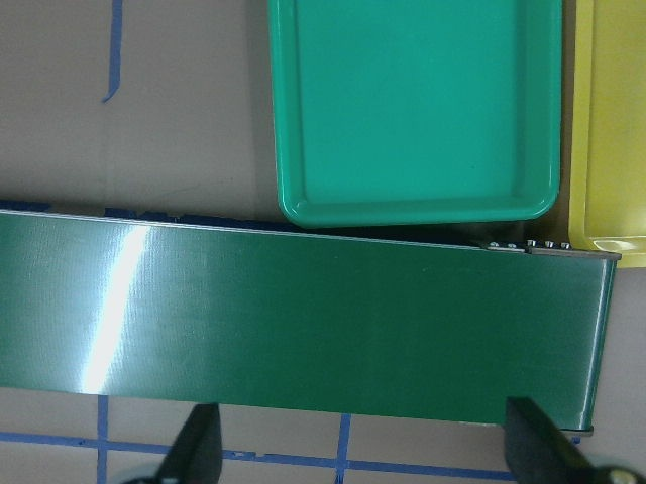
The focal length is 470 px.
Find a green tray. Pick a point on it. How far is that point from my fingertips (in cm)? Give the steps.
Where the fingertips would meet: pixel (359, 410), depth ≈ 16.0 cm
Green tray: pixel (418, 106), depth ≈ 43.1 cm
Ahead = object depth - fingertip depth = 43.1 - 16.0 = 27.1 cm
Right of the fingertips ≈ 7.4 cm
Down from the fingertips ≈ -18.2 cm
Total distance = √(ahead² + right² + down²) = √(27.1² + 7.4² + (-18.2)²) = 33.5 cm
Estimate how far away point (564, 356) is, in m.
0.397
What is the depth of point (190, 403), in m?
0.473
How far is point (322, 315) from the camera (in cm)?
39.1
